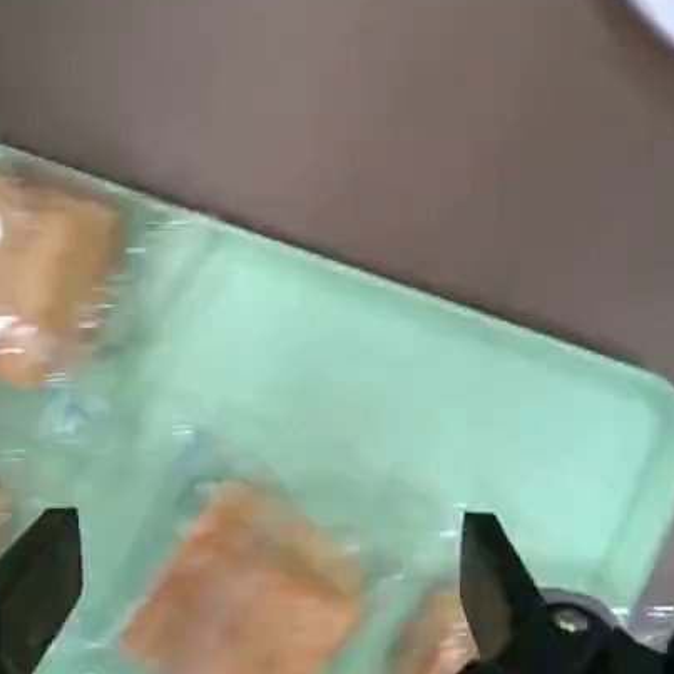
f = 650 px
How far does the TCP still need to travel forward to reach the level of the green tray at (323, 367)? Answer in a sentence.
Ignoring sideways offset, the green tray at (323, 367) is ahead of the fingertips along the gripper's axis by 5.1 inches.

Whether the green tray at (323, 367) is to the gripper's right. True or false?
True.

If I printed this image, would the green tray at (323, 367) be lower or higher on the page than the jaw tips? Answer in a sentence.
In the image, the green tray at (323, 367) appears higher than the jaw tips.

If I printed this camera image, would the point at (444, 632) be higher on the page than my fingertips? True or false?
False.

